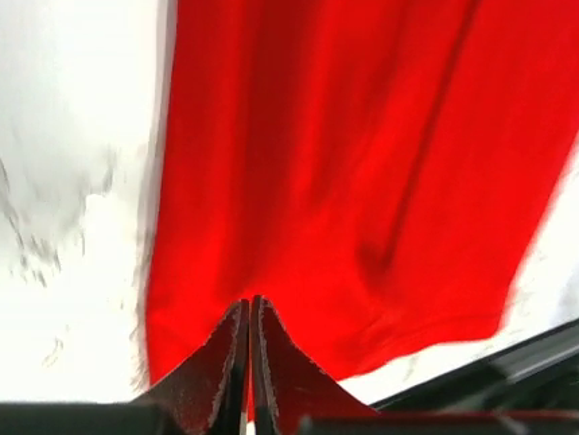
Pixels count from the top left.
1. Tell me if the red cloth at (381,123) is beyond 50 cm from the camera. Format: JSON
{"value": false}
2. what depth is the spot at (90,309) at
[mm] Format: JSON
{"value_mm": 176}
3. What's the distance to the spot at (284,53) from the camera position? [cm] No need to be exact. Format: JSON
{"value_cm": 17}
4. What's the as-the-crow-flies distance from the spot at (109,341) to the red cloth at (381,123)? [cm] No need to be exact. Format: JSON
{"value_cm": 13}
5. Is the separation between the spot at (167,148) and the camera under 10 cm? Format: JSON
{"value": false}
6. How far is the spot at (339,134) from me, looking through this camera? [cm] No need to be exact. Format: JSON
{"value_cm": 20}
